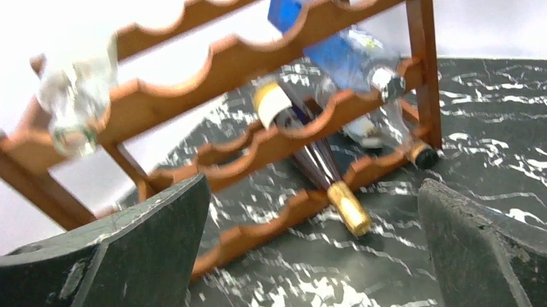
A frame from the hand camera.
**please estimate depth for the blue bottle
(A) 40.4 centimeters (B) 78.6 centimeters (C) 152.9 centimeters (D) 297.7 centimeters**
A

**tcp to the rack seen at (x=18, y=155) along the approach axis, how far
(A) 15.4 centimeters (B) 9.5 centimeters**
B

**Must the jaws be moved left so they line up with the rack?
(A) No (B) Yes**
B

**In the photo, does the blue bottle appear to the left of the hand?
(A) No (B) Yes**
A

